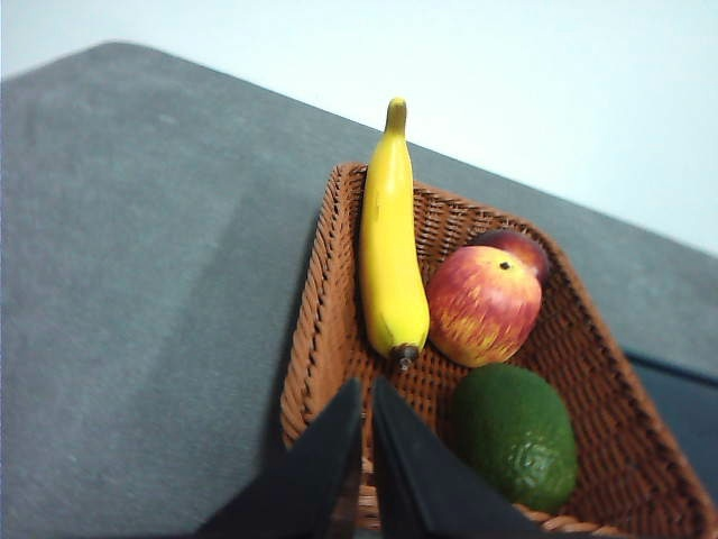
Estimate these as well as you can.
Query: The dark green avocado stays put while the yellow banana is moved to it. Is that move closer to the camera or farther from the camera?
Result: Closer.
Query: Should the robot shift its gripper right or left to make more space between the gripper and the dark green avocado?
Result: Left.
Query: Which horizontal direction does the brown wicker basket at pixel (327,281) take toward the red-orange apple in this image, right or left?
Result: Right.
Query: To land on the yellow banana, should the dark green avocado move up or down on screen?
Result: Up.
